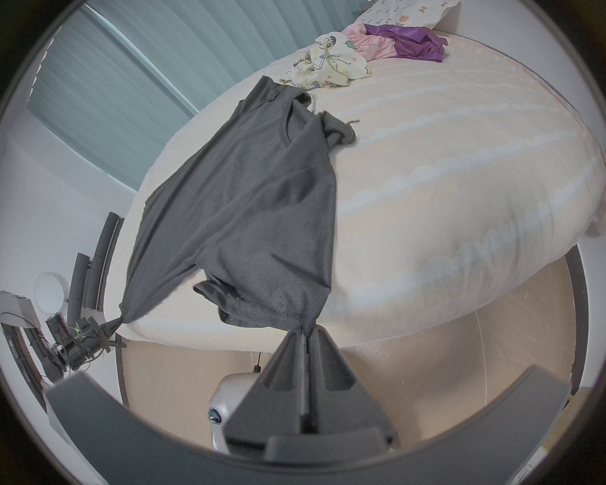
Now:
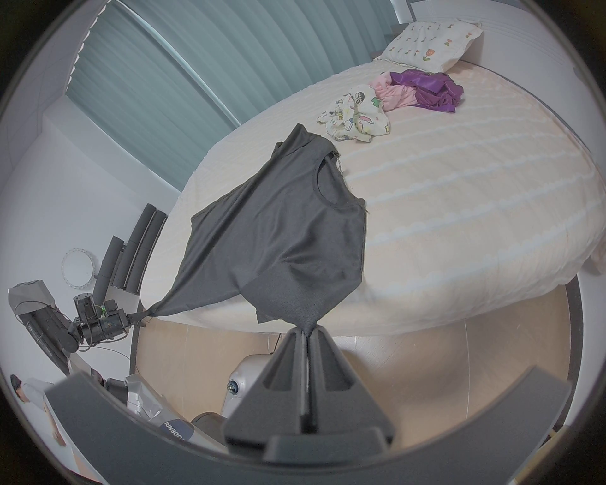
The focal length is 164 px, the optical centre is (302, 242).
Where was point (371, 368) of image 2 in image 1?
[375, 366]
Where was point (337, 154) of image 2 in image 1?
[309, 98]
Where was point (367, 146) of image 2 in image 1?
[346, 89]
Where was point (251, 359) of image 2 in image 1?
[229, 379]
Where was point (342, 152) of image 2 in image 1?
[314, 98]
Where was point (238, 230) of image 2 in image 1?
[181, 213]
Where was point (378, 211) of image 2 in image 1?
[380, 147]
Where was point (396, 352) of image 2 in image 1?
[401, 344]
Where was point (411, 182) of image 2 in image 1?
[416, 114]
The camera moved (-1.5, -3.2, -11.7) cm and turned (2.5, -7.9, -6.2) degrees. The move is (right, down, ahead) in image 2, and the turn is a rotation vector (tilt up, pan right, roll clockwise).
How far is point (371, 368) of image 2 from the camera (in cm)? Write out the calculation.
Match in image 1: (375, 366)
Lens distortion: too large to triangulate
Depth: about 46.0 cm
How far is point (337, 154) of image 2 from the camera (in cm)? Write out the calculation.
Match in image 1: (309, 98)
Lens distortion: too large to triangulate
Depth: about 36.1 cm
